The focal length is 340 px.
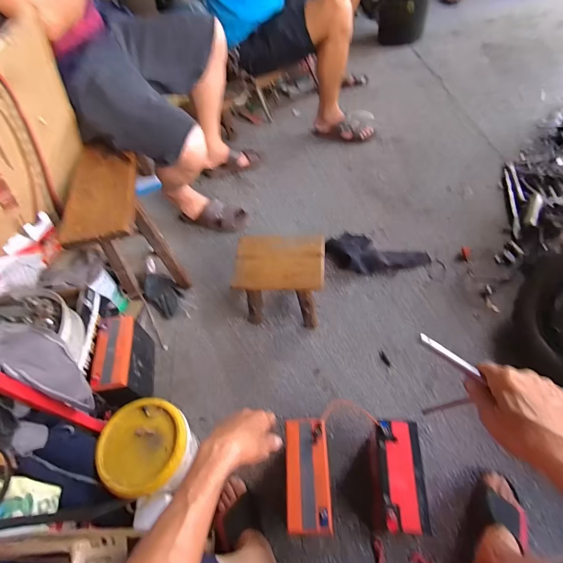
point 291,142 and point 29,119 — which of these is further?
point 291,142

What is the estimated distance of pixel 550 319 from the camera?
894 millimetres

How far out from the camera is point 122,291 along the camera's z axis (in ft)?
3.349

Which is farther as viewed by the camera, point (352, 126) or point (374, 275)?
point (352, 126)

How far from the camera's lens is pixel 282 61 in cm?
131.6

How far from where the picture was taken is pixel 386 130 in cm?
159.4

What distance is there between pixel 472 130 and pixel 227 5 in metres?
1.097

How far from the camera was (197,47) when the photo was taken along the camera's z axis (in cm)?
105.8

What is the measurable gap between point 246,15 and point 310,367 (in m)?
1.283

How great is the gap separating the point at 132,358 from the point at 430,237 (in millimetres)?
952

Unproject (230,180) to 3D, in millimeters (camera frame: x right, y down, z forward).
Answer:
(-209, -416, 1393)

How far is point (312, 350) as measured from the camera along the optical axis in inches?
36.44

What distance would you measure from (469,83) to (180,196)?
1.593m

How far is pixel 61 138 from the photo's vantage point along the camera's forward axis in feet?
2.578

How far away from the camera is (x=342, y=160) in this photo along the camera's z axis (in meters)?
1.421

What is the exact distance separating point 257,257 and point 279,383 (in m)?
0.337

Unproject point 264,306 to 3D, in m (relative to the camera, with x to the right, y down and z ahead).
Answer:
(-0.049, 0.074, 1.006)

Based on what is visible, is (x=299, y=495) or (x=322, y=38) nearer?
(x=299, y=495)

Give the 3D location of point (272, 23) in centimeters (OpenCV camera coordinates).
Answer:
(-3.4, -95.2, 125.4)

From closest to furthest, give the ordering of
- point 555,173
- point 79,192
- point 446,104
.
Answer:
point 79,192, point 555,173, point 446,104

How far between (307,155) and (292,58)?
0.358 m

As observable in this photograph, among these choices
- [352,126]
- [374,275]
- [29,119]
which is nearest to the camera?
[29,119]

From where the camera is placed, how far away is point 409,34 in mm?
2002
